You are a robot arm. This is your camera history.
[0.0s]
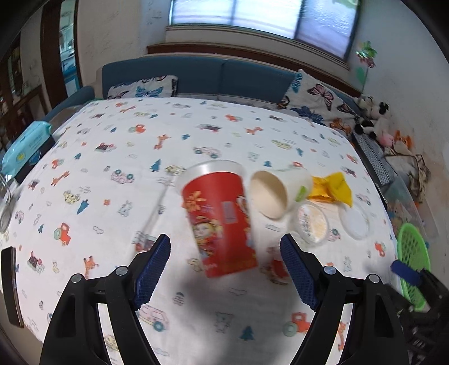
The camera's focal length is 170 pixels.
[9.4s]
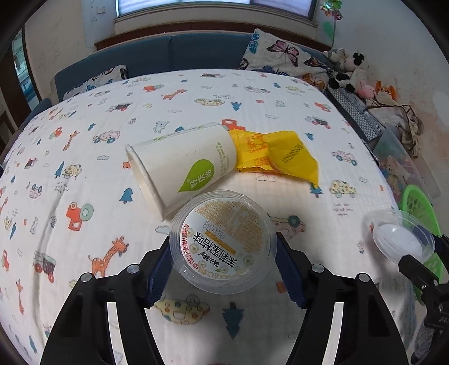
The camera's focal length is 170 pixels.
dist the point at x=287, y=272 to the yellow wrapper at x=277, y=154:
114 millimetres
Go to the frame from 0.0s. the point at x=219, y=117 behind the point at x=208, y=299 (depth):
246 millimetres
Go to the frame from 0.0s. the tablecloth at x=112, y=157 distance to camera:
295 millimetres
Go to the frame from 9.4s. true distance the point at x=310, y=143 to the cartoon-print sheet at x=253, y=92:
160 millimetres
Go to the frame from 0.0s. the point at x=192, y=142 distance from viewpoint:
340 millimetres
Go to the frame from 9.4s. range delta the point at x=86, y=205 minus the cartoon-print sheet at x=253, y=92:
-149 millimetres
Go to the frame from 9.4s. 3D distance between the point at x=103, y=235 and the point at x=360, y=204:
302 millimetres
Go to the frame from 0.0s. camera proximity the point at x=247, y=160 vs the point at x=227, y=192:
the point at x=227, y=192
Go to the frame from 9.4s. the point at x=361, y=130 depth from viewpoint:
701 millimetres
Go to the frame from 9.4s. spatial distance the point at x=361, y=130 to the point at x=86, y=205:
1138 millimetres
